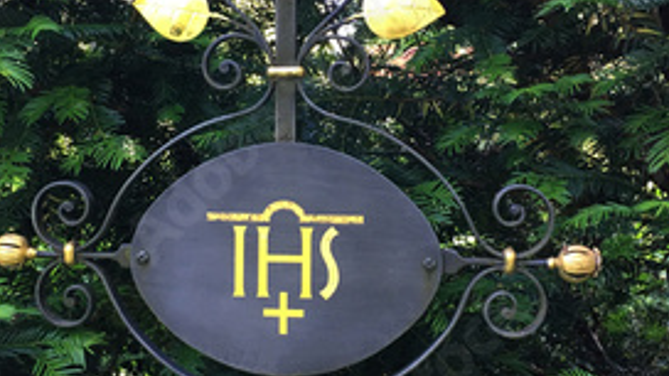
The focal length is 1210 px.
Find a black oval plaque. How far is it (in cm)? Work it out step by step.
Position in the image: (286, 259)
Opposite edges: (134, 254), (439, 266)
Apparent size = sqrt((439 - 134)^2 + (266 - 254)^2) = 305 px
Actual size ≈ 28.9 cm
Depth = focal length * actual size / apparent size = 1210 * 28.9 / 305 = 114.7 cm
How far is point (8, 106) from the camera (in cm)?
144.5
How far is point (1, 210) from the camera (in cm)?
142.9
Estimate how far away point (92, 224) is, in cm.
152.5
